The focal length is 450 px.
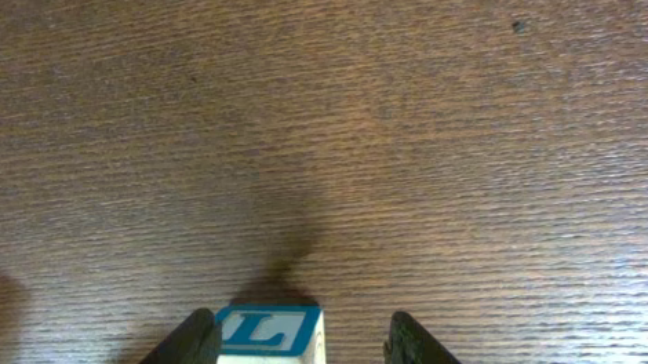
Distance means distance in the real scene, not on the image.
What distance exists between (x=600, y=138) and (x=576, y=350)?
0.06 metres

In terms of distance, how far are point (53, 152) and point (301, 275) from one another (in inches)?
3.45

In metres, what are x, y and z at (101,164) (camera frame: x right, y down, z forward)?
(-0.069, -0.005, 0.135)

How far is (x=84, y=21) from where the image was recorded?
0.13 metres

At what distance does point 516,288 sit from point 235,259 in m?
0.08

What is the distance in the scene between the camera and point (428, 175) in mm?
123

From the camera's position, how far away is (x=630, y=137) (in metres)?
0.12

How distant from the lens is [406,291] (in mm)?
128

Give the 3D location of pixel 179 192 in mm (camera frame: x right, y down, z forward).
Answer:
(-44, 3, 133)

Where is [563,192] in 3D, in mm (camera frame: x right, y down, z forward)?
(62, 3, 119)

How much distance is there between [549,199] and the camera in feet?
0.39

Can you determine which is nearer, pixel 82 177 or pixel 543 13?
pixel 543 13

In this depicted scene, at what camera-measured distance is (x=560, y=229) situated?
0.395ft

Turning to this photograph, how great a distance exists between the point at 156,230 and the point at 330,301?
2.24 inches

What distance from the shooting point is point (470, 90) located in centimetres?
11.9

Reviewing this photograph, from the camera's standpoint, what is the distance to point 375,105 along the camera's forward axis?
4.83 inches

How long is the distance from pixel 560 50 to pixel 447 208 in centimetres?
4.9

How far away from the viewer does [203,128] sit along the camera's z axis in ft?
0.42

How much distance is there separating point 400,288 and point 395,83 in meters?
0.06
